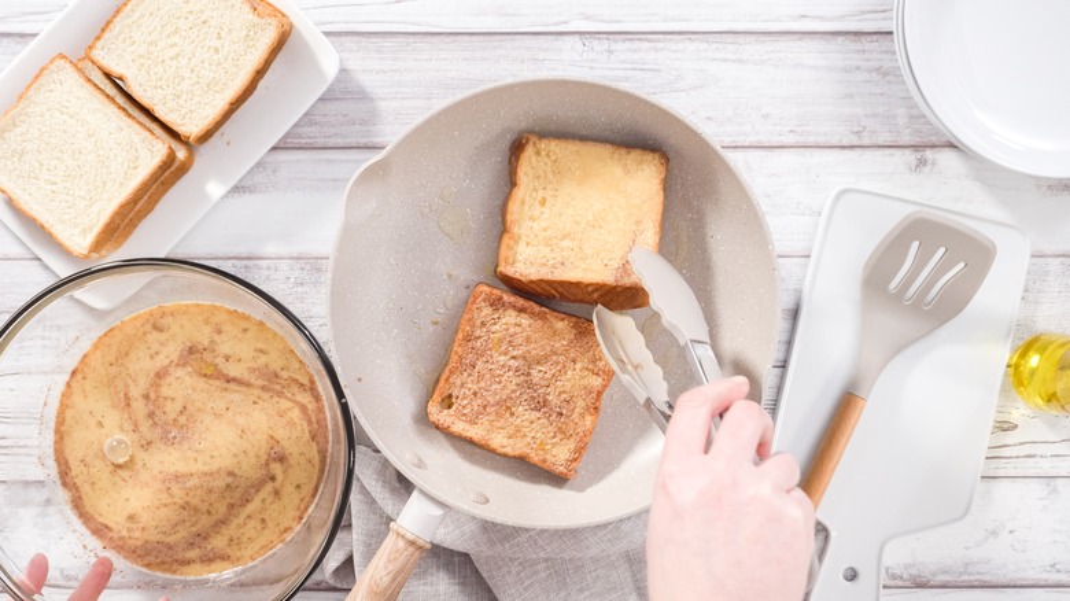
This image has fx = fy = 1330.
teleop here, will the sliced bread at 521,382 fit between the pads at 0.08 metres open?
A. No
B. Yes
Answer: A
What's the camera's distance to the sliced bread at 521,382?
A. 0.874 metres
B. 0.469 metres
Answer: A
